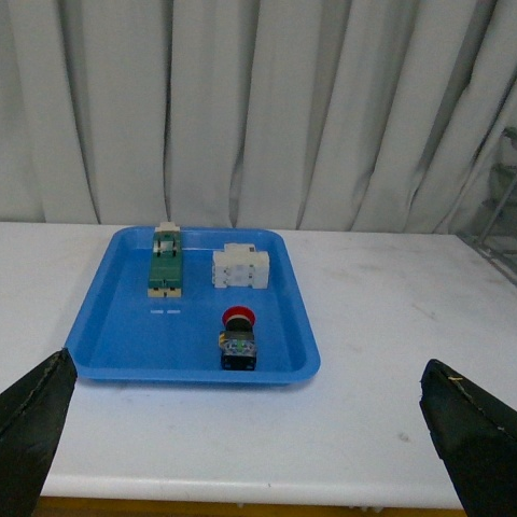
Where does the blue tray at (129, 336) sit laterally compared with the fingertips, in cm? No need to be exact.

Left 9cm

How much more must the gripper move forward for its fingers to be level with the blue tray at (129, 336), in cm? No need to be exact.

Approximately 32cm

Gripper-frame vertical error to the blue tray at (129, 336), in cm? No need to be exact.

Down 26cm

